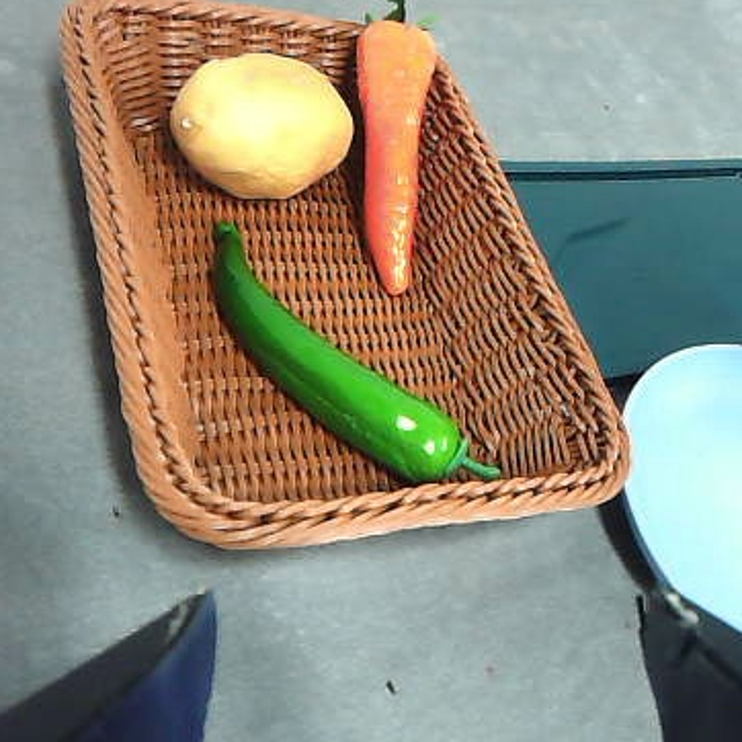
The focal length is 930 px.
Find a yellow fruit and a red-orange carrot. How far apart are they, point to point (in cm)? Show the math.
Yellow fruit: at (261, 121), depth ≈ 40.7 cm
Red-orange carrot: at (392, 134), depth ≈ 44.8 cm
Offset across the image ≈ 5.6 cm
Depth offset = 44.8 - 40.7 = 4.1 cm
Distance = √(offset across the image² + depth offset²) = √(5.6² + 4.1²) = 6.9 cm
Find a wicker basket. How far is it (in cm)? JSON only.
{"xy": [152, 380], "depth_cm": 32.8}
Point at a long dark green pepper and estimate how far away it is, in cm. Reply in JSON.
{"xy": [337, 380], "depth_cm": 37.2}
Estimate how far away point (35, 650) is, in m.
0.313
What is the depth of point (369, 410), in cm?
36.7
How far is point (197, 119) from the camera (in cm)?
40.7
